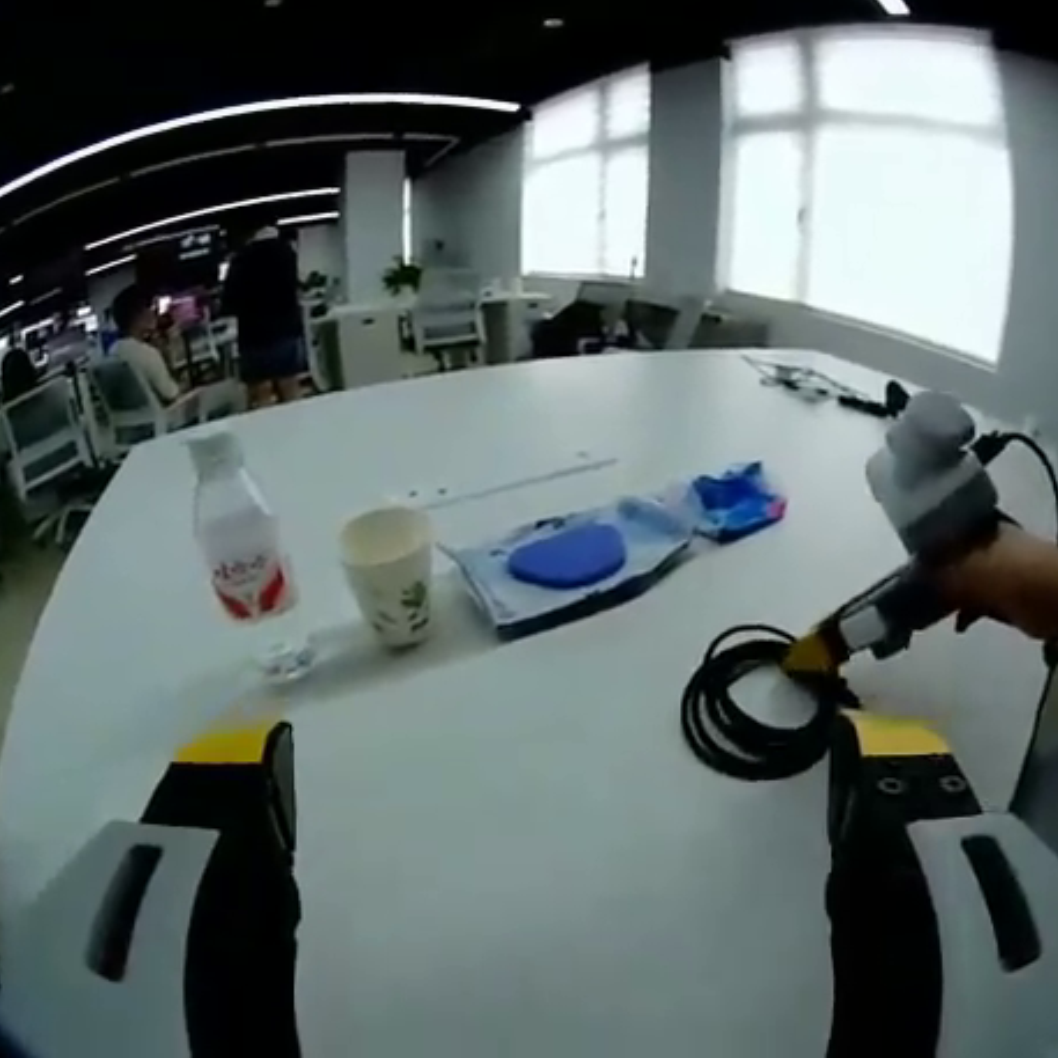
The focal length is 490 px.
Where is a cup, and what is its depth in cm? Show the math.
Location: (383, 542)
Endpoints: (386, 508), (386, 647)
Size in pixels = 647 - 508 = 139 px
True size ≈ 9.9 cm
Depth = focal length * true size / size in pixels = 490 * 9.9 / 139 = 34.9 cm
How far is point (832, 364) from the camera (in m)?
1.498
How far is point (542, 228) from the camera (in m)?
3.909
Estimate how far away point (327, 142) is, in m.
3.689
